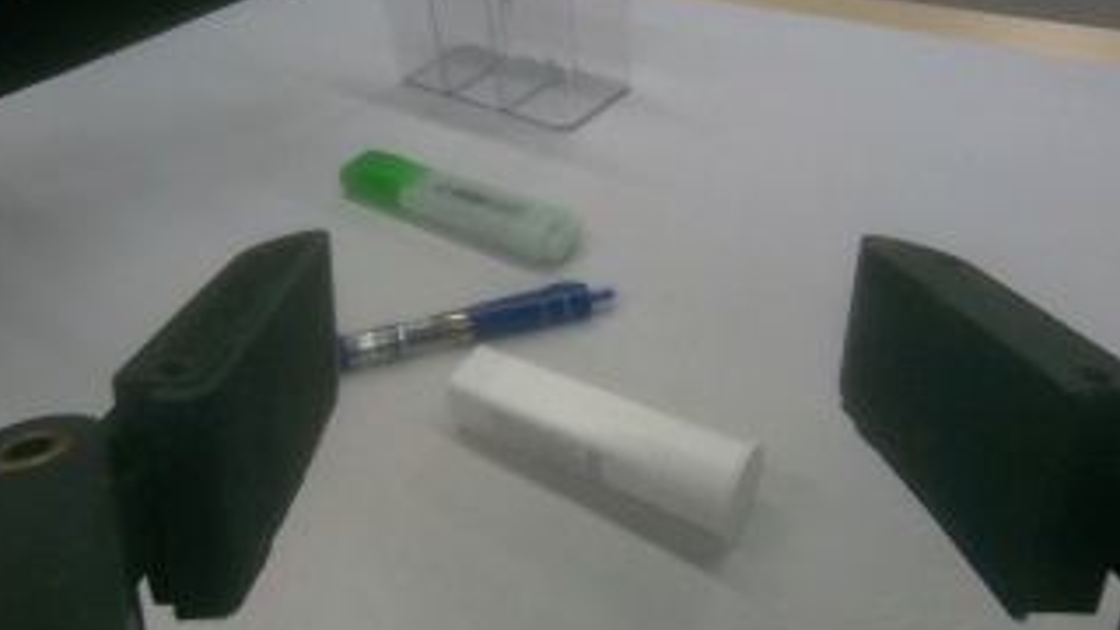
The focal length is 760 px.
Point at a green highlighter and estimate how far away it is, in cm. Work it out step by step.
Pixel: (509, 222)
Opposite edges: (450, 234), (468, 181)
Size in the image = √((468 - 450)² + (234 - 181)²) = 56 px
Physical size ≈ 2.4 cm
Depth = focal length × physical size / size in the image = 760 × 2.4 / 56 = 32.6 cm
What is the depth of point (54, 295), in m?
0.315
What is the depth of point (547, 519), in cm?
20.7
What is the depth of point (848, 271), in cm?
27.5
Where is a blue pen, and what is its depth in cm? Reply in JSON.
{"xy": [561, 306], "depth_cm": 26.6}
